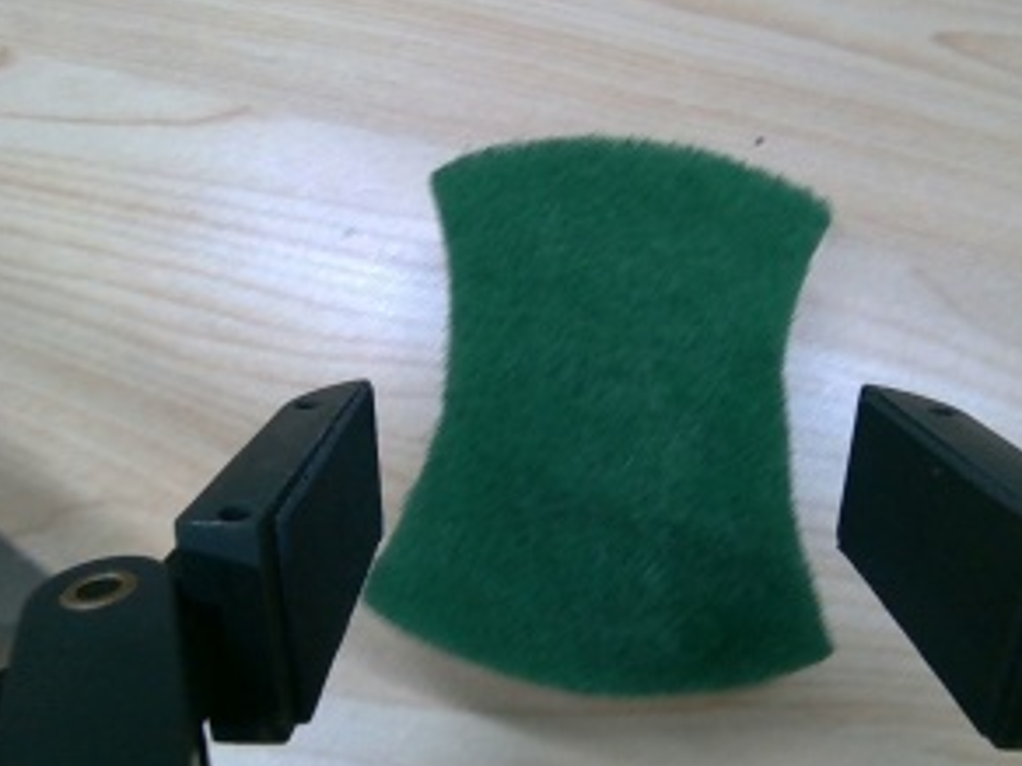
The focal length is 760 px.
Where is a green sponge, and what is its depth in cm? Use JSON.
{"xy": [593, 564], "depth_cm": 12.3}
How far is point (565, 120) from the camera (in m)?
0.177
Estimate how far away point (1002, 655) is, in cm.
7.3
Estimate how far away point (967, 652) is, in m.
0.079
